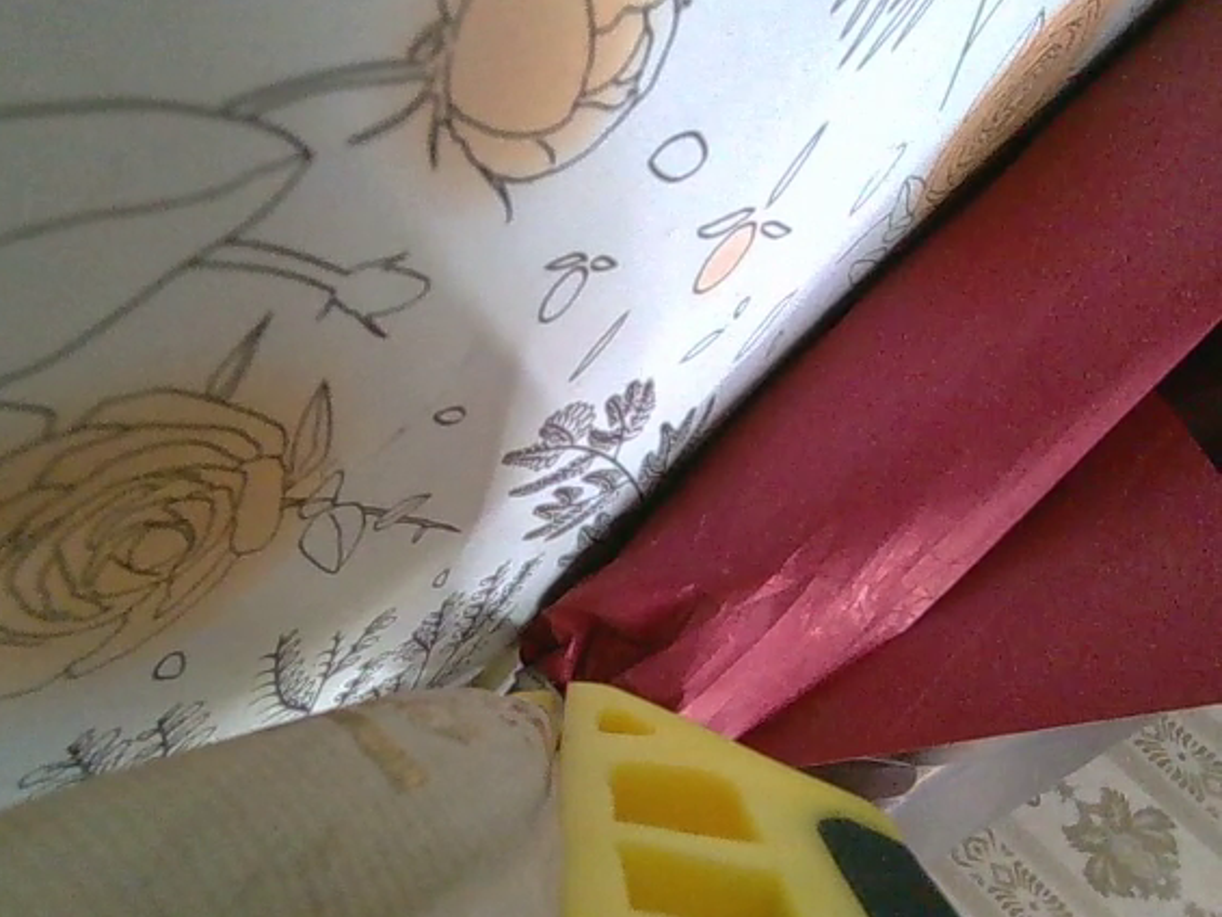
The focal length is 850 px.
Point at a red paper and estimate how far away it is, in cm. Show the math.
Location: (922, 429)
Endpoints: (858, 302), (1042, 498)
Size in the image = √((1042 - 858)² + (498 - 302)²) = 269 px
Physical size ≈ 4.2 cm
Depth = focal length × physical size / size in the image = 850 × 4.2 / 269 = 13.3 cm
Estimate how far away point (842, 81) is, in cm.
7.7
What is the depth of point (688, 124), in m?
0.06
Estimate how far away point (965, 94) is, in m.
0.11
